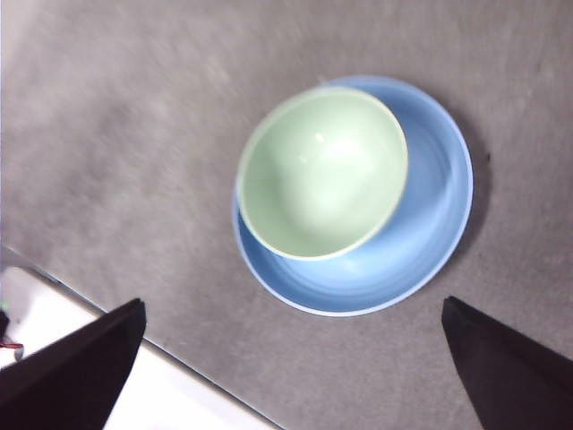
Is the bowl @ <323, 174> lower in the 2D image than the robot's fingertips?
no
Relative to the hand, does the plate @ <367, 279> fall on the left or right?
right
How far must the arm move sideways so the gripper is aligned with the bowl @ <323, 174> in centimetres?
2.6 to the right
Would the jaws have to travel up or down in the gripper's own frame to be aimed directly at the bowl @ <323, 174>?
down
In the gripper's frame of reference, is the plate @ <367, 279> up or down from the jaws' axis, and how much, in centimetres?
9.2 down
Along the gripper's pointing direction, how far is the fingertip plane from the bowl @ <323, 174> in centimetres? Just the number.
24.4
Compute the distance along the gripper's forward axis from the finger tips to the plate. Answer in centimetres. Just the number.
17.5
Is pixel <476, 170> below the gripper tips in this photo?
no
